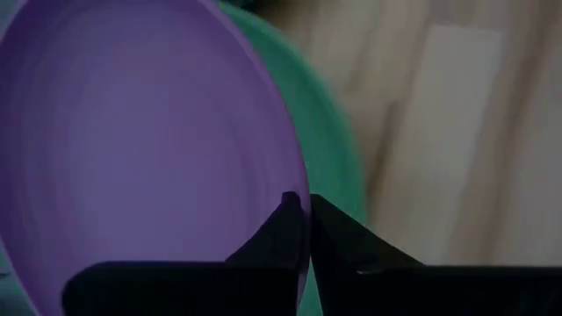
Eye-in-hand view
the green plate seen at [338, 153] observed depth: 17 centimeters
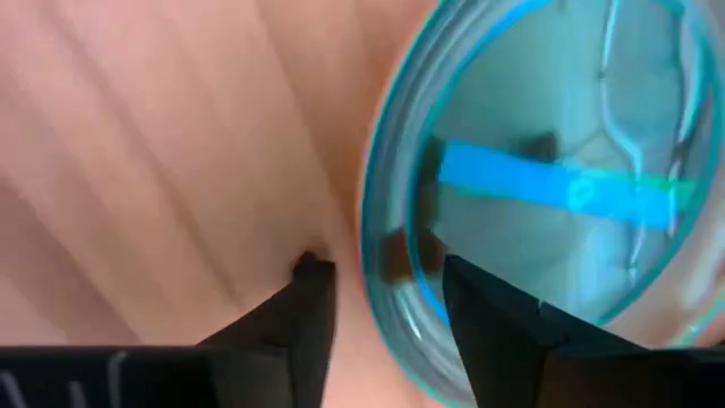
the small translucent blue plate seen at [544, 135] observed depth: 11 centimeters
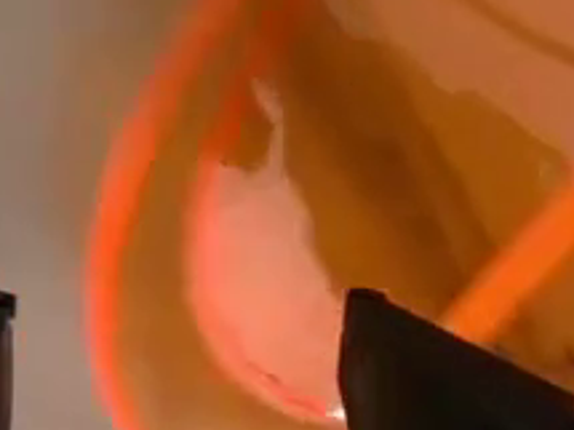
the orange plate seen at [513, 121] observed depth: 14 centimeters
